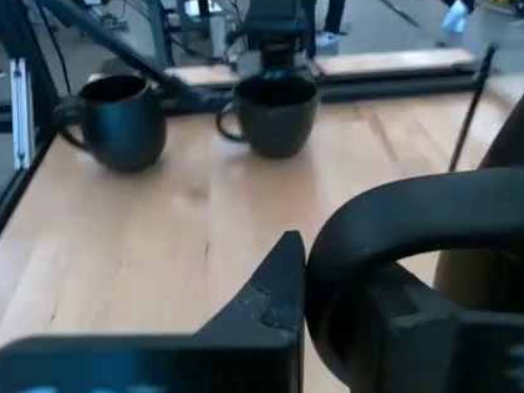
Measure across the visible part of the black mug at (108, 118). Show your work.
Real size ≈ 12.5 cm
Endpoints: (90, 82), (135, 171)
Apparent size = √((135 - 90)² + (171 - 82)²) = 100 px
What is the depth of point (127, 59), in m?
0.59
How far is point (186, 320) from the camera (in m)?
0.36
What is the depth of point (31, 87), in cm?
57.4
